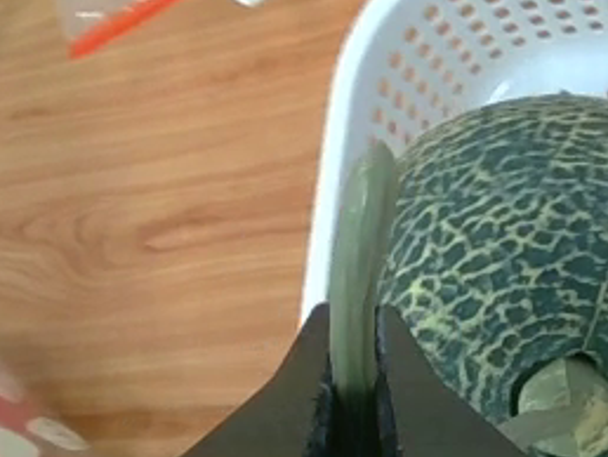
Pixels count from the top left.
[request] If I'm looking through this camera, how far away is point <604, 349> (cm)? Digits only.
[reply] 17.9
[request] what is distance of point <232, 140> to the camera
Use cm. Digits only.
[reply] 46.8
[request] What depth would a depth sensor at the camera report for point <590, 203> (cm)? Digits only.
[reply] 18.6
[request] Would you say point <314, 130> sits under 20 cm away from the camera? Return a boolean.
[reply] false
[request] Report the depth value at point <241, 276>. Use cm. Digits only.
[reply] 45.1
